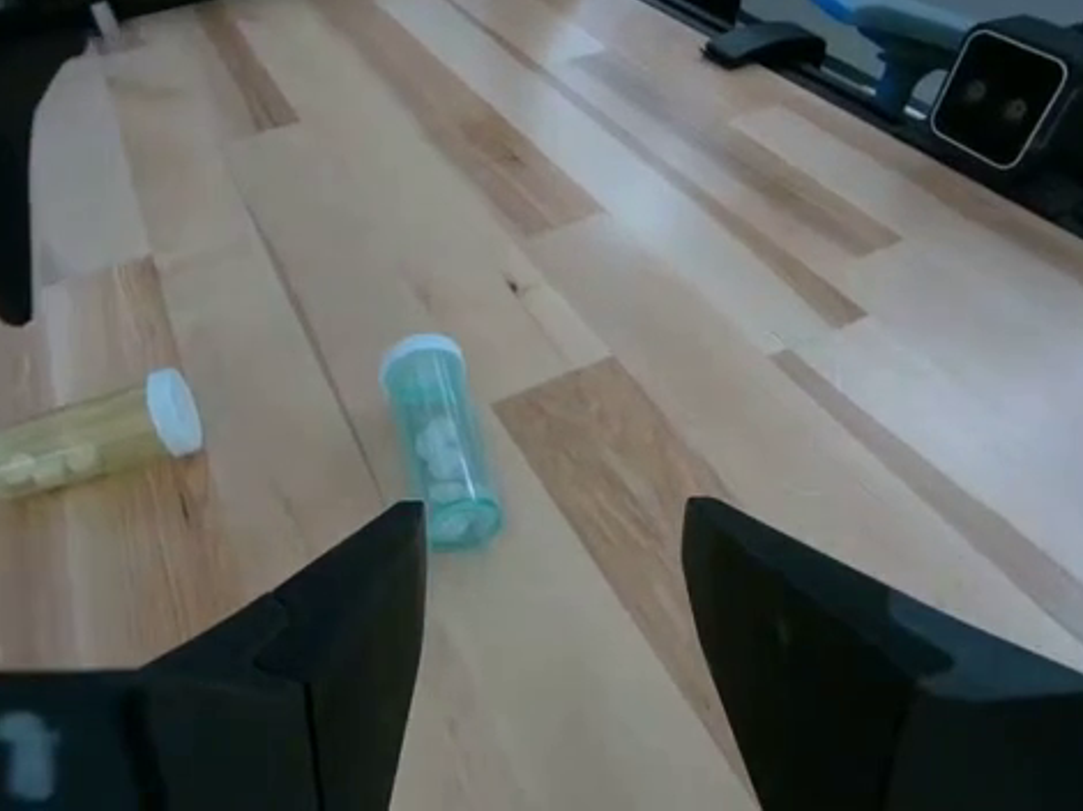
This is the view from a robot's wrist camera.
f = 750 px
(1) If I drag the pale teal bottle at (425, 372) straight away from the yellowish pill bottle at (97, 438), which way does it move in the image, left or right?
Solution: Right
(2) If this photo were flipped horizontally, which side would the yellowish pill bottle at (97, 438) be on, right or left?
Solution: Right
